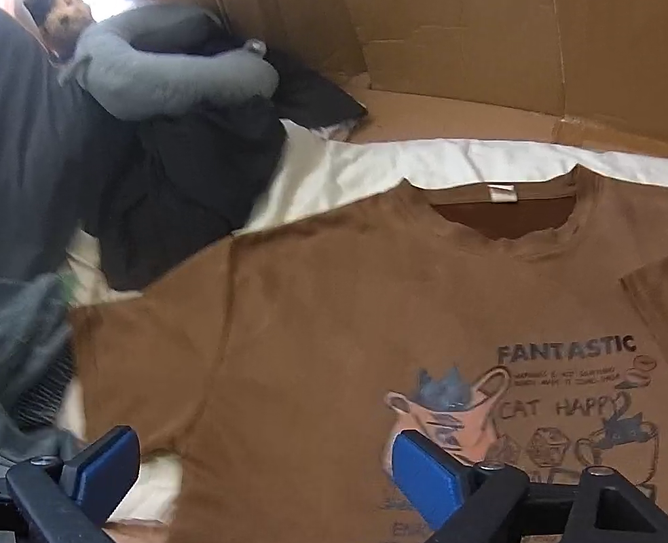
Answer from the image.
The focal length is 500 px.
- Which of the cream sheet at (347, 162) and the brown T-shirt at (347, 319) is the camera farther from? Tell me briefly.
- The farther one is the cream sheet.
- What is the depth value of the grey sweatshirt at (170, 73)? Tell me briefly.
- 545 mm or so.
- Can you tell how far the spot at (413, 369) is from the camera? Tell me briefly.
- It's roughly 389 mm from the lens.
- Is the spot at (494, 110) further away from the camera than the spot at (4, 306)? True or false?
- True
